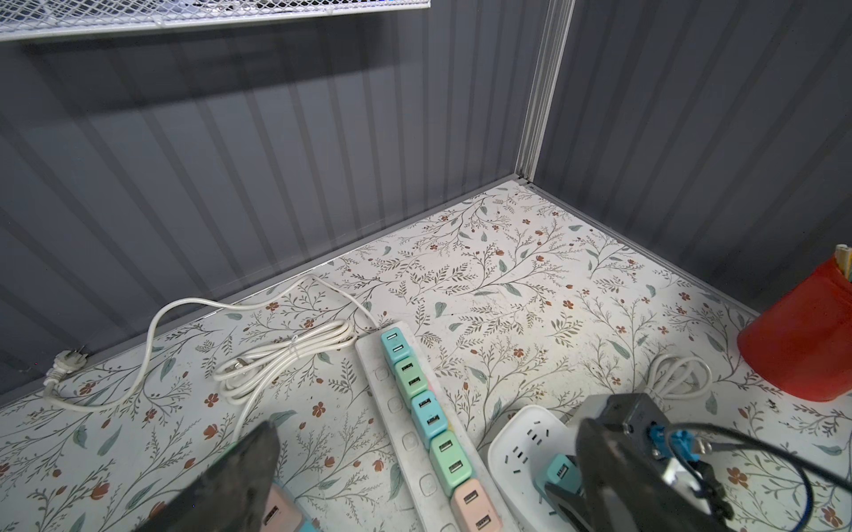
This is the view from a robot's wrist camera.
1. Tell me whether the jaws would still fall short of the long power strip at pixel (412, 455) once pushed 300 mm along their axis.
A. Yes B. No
B. No
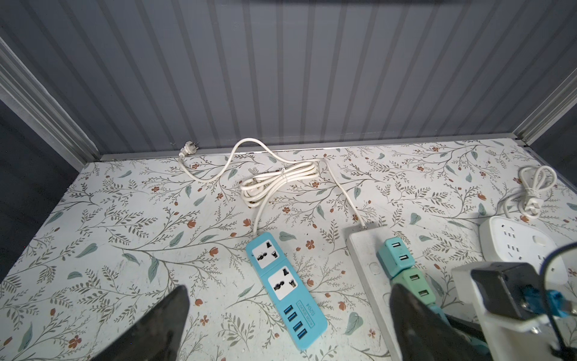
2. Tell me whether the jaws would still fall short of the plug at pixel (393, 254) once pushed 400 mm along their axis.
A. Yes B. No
B. No
